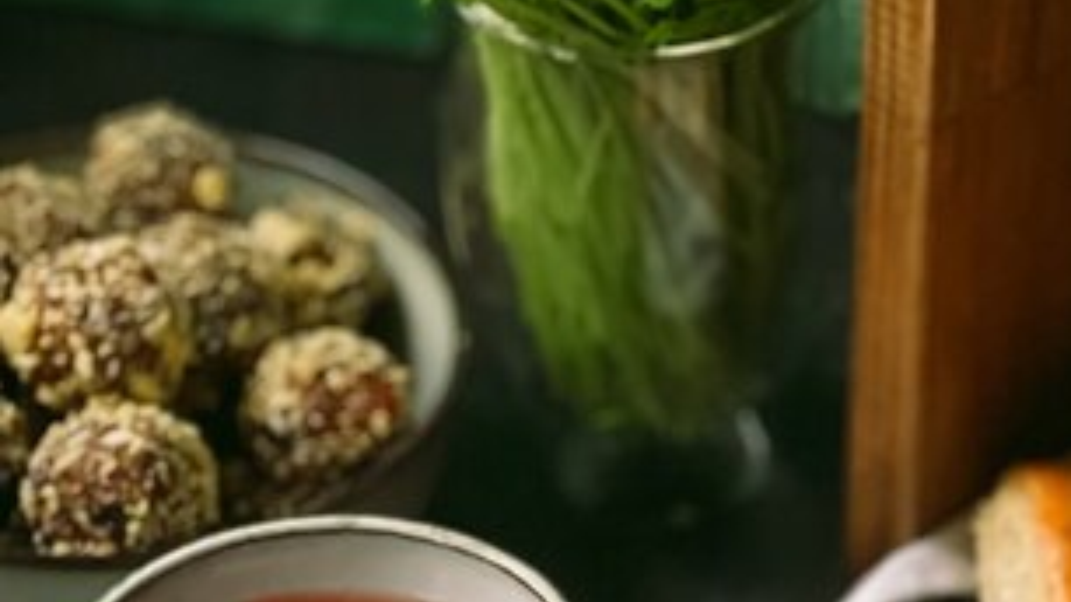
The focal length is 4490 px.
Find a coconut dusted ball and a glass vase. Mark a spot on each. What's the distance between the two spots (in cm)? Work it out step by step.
Coconut dusted ball: at (120, 481), depth ~ 78.6 cm
Glass vase: at (624, 250), depth ~ 84.3 cm
Offset across the image ~ 9.8 cm
Depth offset = 84.3 - 78.6 = 5.7 cm
Total distance = sqrt(offset across the image**2 + depth offset**2) = sqrt(9.8**2 + 5.7**2) = 11.3 cm
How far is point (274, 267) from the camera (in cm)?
84.8
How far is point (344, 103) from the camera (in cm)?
100.5
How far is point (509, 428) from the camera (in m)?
0.905
